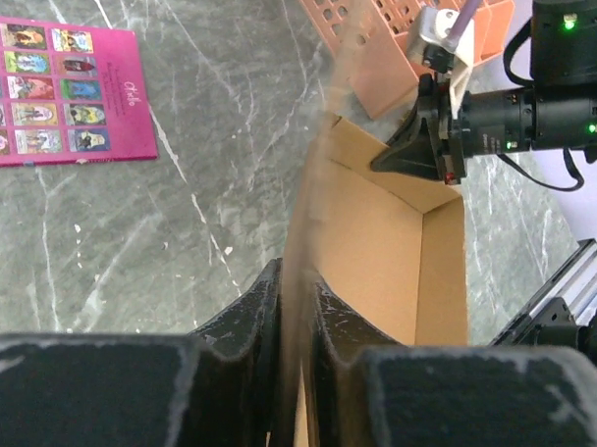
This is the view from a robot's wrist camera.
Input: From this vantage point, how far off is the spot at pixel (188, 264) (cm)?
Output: 34 cm
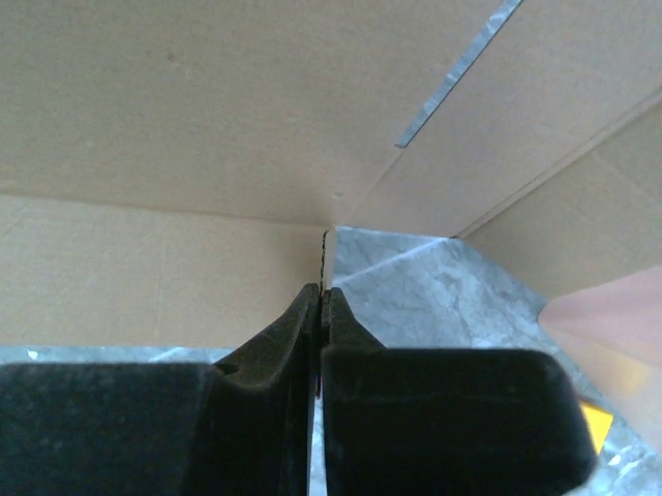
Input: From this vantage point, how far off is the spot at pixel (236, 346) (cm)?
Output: 18 cm
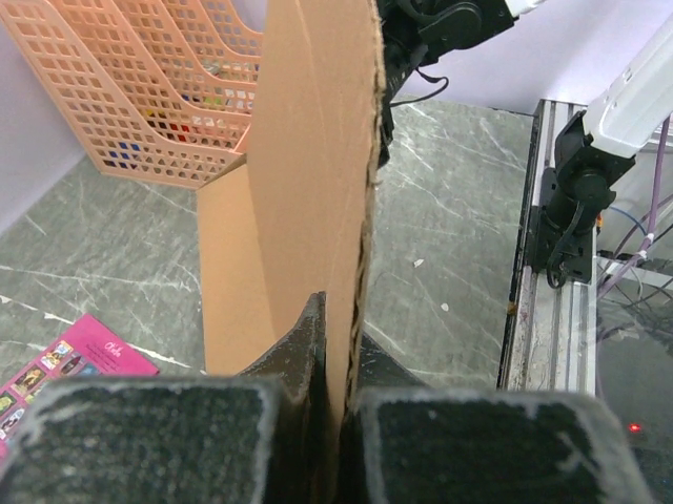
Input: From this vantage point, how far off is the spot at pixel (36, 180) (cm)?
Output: 64 cm
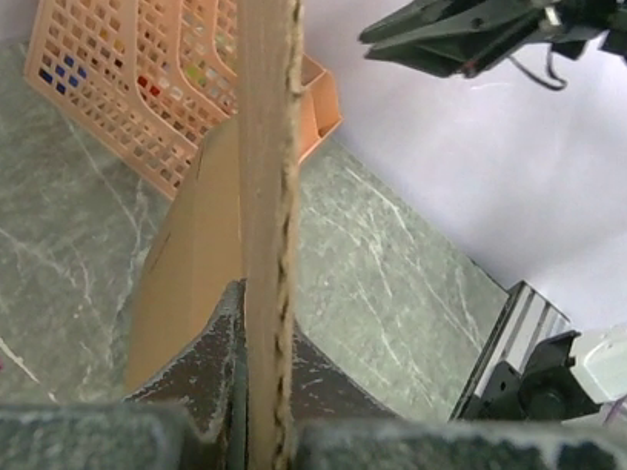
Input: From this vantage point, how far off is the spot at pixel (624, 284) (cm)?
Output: 90 cm
